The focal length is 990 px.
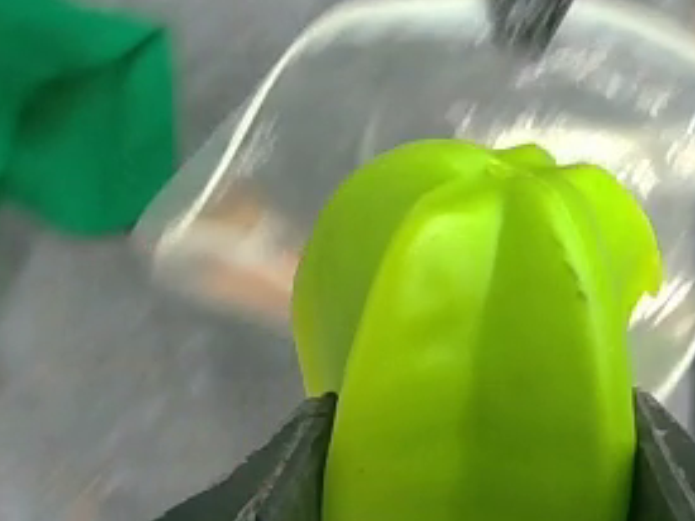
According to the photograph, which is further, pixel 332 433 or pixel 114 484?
pixel 114 484

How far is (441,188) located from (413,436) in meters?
0.031

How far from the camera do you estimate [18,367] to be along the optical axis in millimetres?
523

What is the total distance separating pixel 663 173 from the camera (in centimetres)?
31.0

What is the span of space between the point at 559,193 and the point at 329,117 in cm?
18.3

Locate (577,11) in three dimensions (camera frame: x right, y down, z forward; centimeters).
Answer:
(6.9, -7.5, 29.4)

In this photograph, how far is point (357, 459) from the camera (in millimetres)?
125

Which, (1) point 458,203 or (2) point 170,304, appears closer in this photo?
(1) point 458,203

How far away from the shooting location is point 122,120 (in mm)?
538

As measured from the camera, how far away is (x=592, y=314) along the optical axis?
0.114 metres

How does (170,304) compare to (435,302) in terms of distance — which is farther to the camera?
(170,304)

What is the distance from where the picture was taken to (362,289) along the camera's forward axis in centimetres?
14.4

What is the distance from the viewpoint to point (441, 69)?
0.982 feet

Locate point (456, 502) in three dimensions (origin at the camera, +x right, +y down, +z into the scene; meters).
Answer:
(0.014, 0.030, 0.123)

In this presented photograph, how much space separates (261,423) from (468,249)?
0.396 meters

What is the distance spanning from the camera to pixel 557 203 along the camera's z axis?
11.6 centimetres

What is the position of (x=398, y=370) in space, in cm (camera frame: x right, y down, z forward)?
(0.6, 1.3, 12.1)

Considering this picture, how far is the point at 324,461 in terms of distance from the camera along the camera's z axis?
5.00 inches

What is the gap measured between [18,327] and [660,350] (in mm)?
349

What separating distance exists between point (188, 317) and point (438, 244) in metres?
0.411
